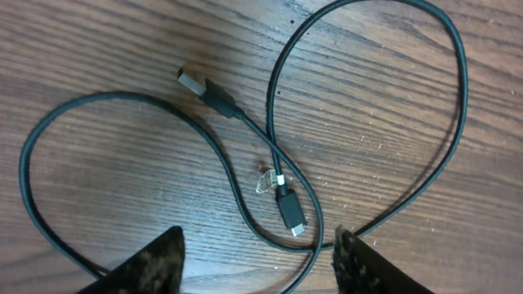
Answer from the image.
From the fingertips, how far forward (along the gripper axis) is the small plug at (211,93), in cm?
=> Around 5.4 centimeters to go.
Looking at the gripper, is the small plug at (211,93) off to its left or its right?
=> For the small plug at (211,93), it's left.
